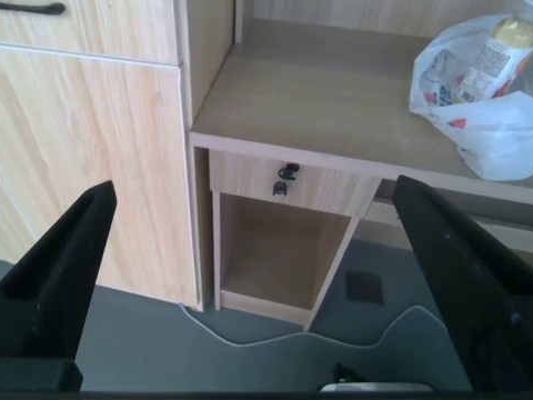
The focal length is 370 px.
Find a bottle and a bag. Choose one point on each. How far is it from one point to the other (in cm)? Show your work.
Bottle: pixel (519, 32), depth ≈ 49.7 cm
Bag: pixel (503, 129), depth ≈ 45.5 cm
Gap in the image plane ≈ 15.1 cm
Depth gap = 49.7 − 45.5 = 4.2 cm
Straight-line distance = √(gap in the image plane² + depth gap²) = √(15.1² + 4.2²) = 15.7 cm
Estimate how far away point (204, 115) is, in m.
0.57
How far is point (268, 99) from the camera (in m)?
0.60
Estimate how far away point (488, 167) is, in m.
0.48
